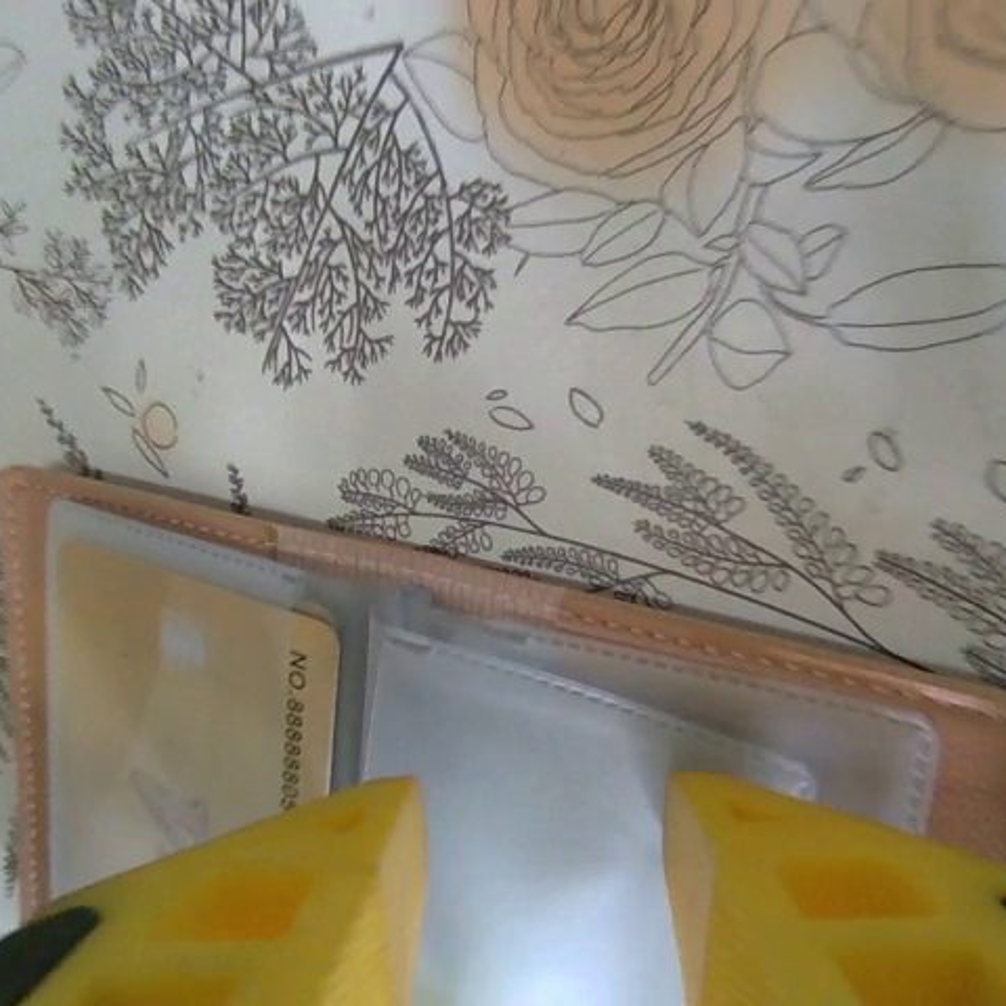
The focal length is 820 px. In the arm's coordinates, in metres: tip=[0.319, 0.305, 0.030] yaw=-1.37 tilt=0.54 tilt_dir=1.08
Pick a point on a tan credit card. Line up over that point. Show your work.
Tan credit card: pixel (191, 690)
Spot straight below the gripper: (585, 771)
Error right in the image: about -0.068 m
Error up in the image: about 0.003 m
Image right, in the arm's axes = (cos(yaw), sin(yaw)) = (cos(-1.37), sin(-1.37)) = (0.199, -0.980)
Image up, in the arm's axes = (-sin(yaw), cos(yaw)) = (0.980, 0.199)
Move = error right * image right + error up * image up = -0.068 * (0.199, -0.980) + 0.003 * (0.980, 0.199) = (-0.011, 0.067) m
New position = tip + move = (0.319, 0.305) + (-0.011, 0.067) = (0.308, 0.372) m
Distance to move = sqrt((-0.011)^2 + 0.067^2) = 0.068 m
Lined up already (within 0.02 m)? 0.068 >= 0.02, so no
